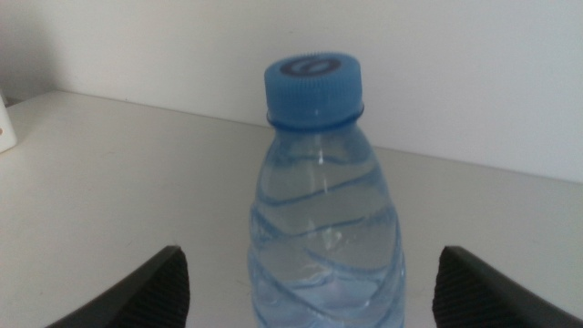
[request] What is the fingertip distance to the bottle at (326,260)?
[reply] The bottle at (326,260) is located 6.8 inches from the end effector's fingertips.
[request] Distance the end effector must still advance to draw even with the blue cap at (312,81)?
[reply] Ignoring sideways offset, the blue cap at (312,81) is ahead of the fingertips along the gripper's pointing direction by 12.3 inches.
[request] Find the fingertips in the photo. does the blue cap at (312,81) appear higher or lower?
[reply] In the photo, the blue cap at (312,81) appears higher than the fingertips.
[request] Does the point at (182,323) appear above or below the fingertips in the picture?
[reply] The point at (182,323) appears below the fingertips in the picture.
